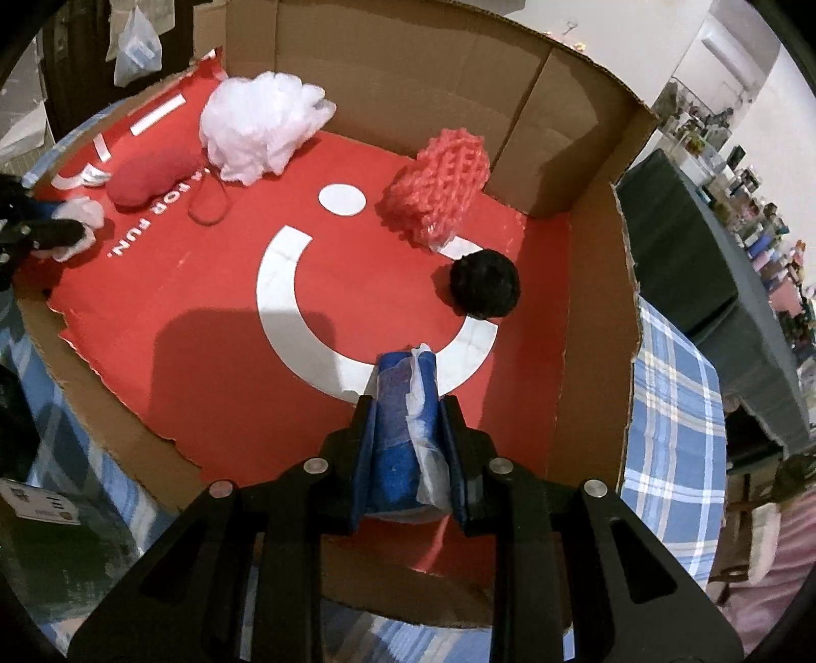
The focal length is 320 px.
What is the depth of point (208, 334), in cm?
13.2
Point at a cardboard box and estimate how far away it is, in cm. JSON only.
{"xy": [406, 70], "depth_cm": 17.0}
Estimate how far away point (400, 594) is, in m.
0.089
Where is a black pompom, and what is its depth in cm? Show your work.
Pixel: (485, 286)
Edges: (481, 250), (488, 317)
Apparent span = √((488 − 481)² + (317 − 250)²) = 67 px
Real span ≈ 3.4 cm
Distance from the camera = focal length × real span / apparent span = 320 × 3.4 / 67 = 16.2 cm
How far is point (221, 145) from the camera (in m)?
0.153
